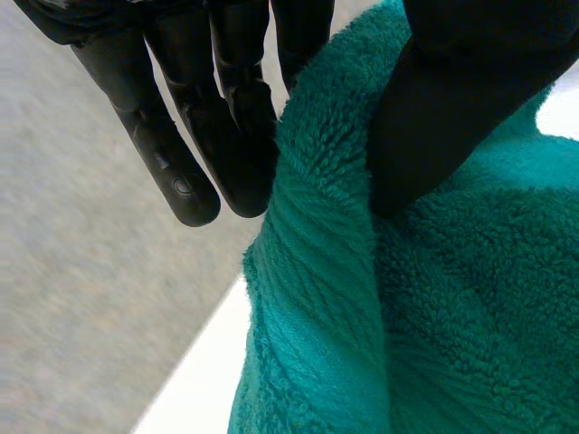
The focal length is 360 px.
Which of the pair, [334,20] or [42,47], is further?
[334,20]

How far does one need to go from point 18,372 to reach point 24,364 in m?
0.01

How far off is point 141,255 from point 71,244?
0.10 metres

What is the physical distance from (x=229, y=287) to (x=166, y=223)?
0.16 meters

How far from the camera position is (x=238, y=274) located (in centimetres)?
66.4

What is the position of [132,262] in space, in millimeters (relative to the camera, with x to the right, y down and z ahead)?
(-262, 71, 588)

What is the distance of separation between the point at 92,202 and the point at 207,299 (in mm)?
252

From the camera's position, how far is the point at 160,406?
568 millimetres

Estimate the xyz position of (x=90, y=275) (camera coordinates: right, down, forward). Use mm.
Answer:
(-318, 88, 562)

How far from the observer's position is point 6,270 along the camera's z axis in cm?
51.6

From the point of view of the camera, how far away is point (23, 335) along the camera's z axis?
527mm

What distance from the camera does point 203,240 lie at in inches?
25.05

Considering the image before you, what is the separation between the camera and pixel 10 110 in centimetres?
51.3

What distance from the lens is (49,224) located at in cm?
53.7

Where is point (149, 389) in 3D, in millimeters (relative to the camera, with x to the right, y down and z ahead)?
(-241, 290, 603)

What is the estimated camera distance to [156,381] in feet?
1.99

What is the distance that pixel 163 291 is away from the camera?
61.0 centimetres

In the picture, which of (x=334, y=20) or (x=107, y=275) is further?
(x=334, y=20)

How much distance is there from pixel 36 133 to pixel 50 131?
1.8cm

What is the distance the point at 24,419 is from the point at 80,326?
0.15 m
